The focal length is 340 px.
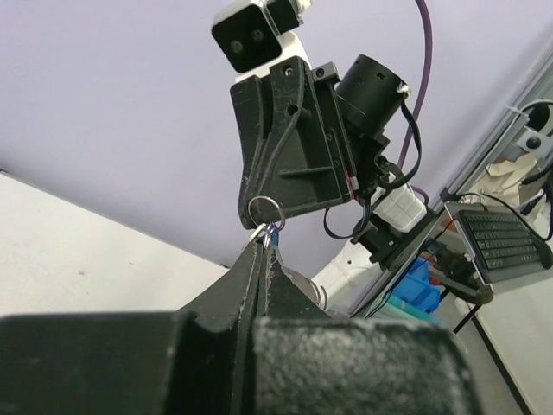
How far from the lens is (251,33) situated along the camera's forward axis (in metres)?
0.241

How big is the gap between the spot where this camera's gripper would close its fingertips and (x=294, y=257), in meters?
0.731

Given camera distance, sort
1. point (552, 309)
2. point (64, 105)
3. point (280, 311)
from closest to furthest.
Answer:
point (280, 311), point (64, 105), point (552, 309)

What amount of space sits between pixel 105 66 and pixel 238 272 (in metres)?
0.768

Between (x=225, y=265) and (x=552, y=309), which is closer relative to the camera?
(x=225, y=265)

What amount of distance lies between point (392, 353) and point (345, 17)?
2.320 feet

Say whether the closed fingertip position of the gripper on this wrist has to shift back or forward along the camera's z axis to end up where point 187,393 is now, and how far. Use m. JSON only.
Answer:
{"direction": "back", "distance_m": 0.109}

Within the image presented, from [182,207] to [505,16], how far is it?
0.755 metres

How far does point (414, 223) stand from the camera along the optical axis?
20.71 inches

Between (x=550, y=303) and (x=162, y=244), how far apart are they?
2521 millimetres

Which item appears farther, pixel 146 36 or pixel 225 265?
pixel 225 265

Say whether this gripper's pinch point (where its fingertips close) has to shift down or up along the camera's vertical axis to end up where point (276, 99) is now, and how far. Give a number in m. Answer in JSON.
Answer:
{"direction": "up", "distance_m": 0.088}

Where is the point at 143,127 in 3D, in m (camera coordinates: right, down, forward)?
(-0.294, -0.188, 0.761)

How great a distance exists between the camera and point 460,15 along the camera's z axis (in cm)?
59.4

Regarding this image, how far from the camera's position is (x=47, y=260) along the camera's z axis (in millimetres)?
659

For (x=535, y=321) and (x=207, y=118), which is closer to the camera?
(x=207, y=118)

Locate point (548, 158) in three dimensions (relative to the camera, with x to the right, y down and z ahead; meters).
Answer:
(0.493, -0.095, 0.606)

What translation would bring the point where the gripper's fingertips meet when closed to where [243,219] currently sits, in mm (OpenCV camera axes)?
(-11, -13, 22)

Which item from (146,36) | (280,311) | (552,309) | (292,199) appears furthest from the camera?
(552,309)

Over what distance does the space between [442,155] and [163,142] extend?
0.608m

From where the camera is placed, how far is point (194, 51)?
678 mm

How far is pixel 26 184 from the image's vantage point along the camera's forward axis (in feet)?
2.640

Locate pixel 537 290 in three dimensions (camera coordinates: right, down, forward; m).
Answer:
(1.789, 0.534, 2.283)

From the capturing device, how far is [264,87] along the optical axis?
0.758 feet

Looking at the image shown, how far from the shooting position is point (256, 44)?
0.247 m

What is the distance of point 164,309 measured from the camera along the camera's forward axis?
680 mm

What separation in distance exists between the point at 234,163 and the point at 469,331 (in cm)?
266.1
